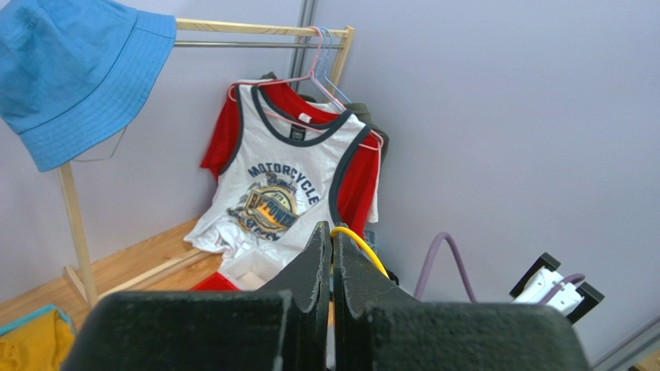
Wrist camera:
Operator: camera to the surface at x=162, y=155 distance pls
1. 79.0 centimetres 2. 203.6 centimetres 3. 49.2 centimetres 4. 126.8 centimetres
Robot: 1
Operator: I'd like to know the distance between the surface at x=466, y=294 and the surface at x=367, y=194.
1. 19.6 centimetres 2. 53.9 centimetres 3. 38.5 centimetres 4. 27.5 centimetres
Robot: 3
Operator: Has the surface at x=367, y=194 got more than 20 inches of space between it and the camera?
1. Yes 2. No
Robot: 1
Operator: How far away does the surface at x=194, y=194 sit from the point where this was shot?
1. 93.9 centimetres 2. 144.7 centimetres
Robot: 1
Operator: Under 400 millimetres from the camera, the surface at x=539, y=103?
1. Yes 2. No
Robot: 2
